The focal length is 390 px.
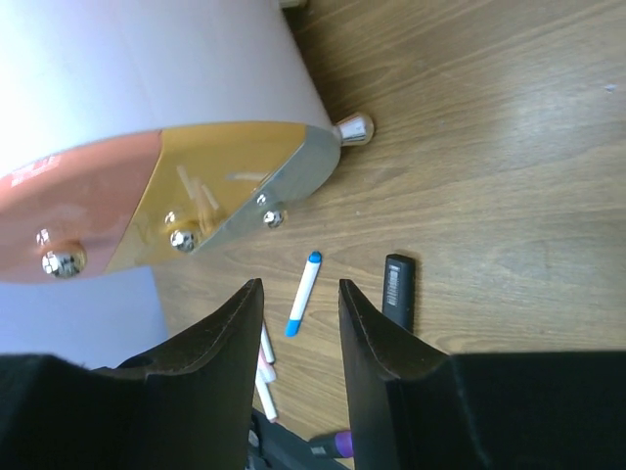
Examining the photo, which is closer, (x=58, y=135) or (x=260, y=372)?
(x=58, y=135)

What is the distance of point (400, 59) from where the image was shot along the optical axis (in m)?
0.26

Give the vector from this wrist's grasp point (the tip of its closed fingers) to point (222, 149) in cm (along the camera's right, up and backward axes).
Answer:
(-3.9, 6.2, -3.7)

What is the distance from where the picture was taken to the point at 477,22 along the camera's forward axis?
0.22 metres

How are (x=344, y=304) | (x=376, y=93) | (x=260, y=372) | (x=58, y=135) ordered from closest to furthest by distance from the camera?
(x=344, y=304) → (x=58, y=135) → (x=376, y=93) → (x=260, y=372)

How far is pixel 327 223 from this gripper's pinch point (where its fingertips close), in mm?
214

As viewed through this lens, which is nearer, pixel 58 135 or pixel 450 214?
pixel 58 135

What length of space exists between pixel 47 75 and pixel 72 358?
2.569ft

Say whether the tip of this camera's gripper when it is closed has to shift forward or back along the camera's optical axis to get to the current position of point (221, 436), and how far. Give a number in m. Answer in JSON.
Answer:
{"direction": "back", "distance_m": 0.065}

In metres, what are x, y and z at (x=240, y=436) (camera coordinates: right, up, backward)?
(-0.021, -0.054, -0.104)

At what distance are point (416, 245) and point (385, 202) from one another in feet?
0.14

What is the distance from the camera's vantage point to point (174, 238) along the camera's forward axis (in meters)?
0.26

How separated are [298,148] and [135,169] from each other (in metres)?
0.09

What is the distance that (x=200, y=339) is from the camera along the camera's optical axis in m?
0.09

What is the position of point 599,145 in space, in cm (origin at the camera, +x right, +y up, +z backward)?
(14.4, 4.7, -19.3)

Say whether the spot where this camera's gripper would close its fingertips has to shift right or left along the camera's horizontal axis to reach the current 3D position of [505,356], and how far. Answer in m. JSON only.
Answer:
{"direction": "right", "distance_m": 0.023}

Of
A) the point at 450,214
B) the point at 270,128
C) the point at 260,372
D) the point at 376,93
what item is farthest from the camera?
the point at 260,372

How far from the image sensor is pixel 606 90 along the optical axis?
0.18 meters

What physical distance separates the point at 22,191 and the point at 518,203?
251 mm

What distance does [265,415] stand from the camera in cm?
56.4

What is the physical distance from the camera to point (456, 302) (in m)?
0.28

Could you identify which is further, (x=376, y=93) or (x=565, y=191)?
(x=376, y=93)

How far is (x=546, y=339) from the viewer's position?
23.5cm

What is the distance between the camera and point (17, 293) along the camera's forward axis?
70.5 cm

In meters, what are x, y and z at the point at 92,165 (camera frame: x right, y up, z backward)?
(-0.092, 0.029, -0.156)

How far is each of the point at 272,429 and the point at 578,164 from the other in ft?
1.70

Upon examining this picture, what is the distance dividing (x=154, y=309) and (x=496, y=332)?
787 millimetres
